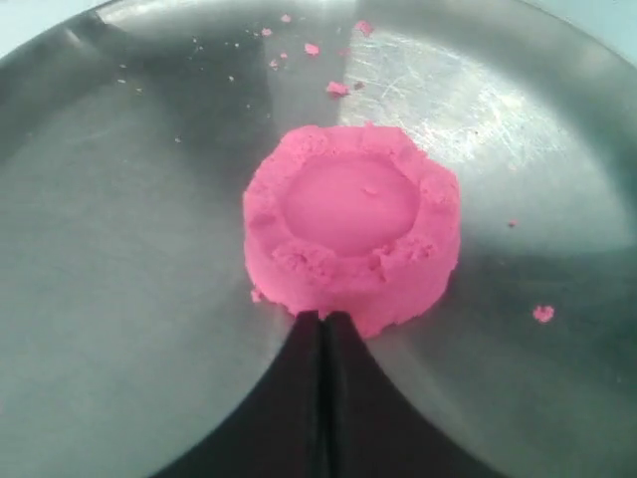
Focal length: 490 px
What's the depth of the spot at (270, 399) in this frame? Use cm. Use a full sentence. The distance between the lens and the spot at (270, 399) is 8 centimeters.
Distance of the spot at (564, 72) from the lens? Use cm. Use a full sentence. The spot at (564, 72) is at a depth of 18 centimeters.
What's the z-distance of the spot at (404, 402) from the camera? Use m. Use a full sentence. In camera coordinates, the spot at (404, 402) has a depth of 0.08 meters.
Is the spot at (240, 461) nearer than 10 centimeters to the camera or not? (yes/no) Yes.
